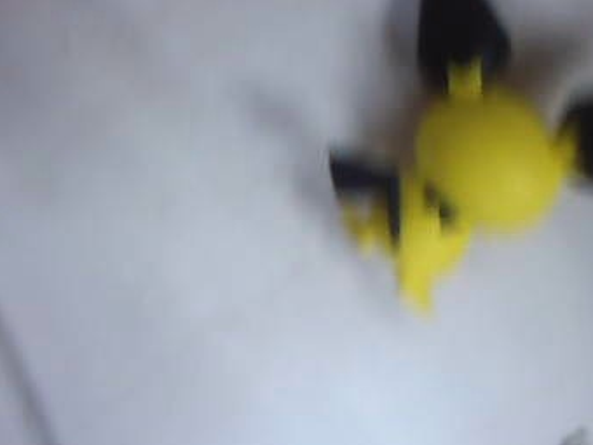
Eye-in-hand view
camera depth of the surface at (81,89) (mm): 199
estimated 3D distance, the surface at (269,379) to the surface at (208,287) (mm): 31
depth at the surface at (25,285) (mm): 220
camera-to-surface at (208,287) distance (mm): 213
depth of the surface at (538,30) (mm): 178
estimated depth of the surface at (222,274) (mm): 211
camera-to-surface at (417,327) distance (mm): 209
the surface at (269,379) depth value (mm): 220
